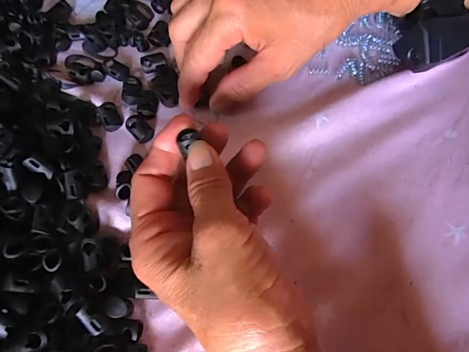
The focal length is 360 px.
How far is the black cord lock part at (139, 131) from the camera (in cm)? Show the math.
Endpoints: (129, 116), (150, 140)
Physical size ≈ 2.4 cm
Apparent size = √((150 − 129)² + (140 − 116)²) = 32 px
Distance = focal length × physical size / apparent size = 360 × 2.4 / 32 = 27.0 cm
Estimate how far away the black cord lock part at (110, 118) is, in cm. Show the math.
Endpoints: (103, 103), (117, 130)
Physical size ≈ 2.3 cm
Apparent size = √((117 − 103)² + (130 − 103)²) = 30 px
Distance = focal length × physical size / apparent size = 360 × 2.3 / 30 = 27.6 cm
